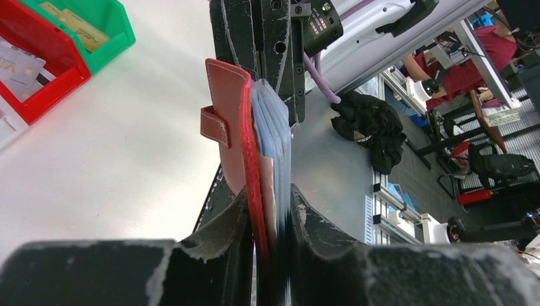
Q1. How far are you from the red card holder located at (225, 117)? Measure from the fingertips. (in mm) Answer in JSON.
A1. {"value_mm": 46}

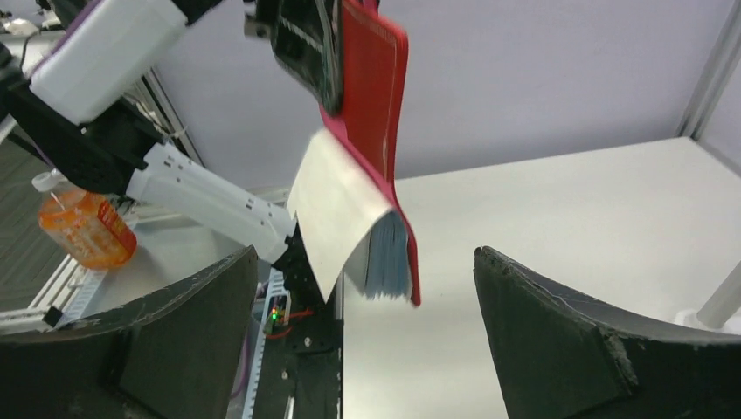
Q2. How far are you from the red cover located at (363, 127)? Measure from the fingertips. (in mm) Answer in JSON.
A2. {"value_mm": 58}

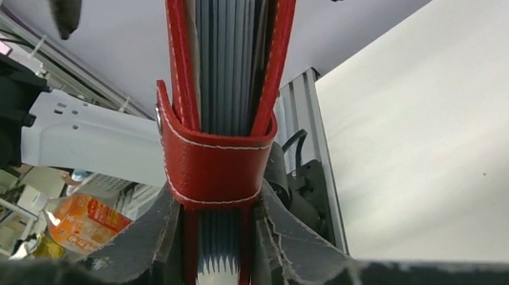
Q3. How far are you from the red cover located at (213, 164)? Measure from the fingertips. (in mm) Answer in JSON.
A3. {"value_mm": 46}

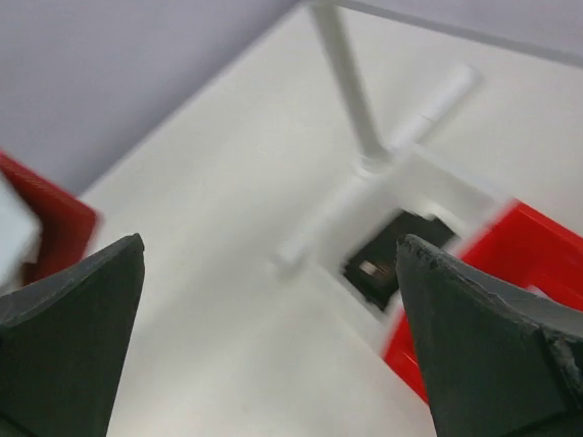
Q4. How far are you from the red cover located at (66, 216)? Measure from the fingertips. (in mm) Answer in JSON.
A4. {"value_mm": 112}

